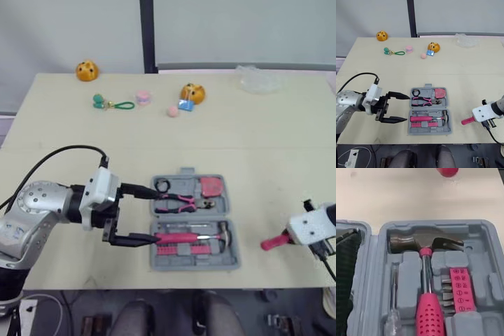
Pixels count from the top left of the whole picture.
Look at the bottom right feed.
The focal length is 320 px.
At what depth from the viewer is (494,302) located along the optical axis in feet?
0.869

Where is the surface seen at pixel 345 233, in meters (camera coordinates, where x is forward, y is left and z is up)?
(0.095, 0.022, 0.006)

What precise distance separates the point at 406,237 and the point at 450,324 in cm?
10.0

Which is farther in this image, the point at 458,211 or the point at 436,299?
the point at 458,211

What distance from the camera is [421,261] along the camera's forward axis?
30.0 centimetres

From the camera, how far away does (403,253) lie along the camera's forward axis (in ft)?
1.011

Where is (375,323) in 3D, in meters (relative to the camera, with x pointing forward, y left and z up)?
(0.254, 0.034, -0.054)

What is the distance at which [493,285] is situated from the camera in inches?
10.82

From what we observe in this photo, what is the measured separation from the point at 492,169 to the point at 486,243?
6.08 inches

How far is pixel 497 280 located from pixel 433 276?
0.057m

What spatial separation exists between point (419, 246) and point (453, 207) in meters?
0.086

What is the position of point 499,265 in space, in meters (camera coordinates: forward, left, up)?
(0.287, -0.072, -0.012)

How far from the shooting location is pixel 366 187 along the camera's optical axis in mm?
400

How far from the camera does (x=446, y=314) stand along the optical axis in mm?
265

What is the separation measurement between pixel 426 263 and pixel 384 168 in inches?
7.57

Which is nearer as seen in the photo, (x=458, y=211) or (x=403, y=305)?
(x=403, y=305)

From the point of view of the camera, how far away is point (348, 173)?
425mm

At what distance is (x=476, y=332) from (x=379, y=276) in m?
0.096

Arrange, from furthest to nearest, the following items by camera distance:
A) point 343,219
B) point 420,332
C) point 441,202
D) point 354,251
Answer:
point 441,202, point 343,219, point 420,332, point 354,251

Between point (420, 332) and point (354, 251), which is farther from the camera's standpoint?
point (420, 332)

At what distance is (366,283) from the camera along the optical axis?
0.928 ft

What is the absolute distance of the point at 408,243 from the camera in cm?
31.3

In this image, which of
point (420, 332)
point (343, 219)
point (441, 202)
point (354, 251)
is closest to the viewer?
point (354, 251)
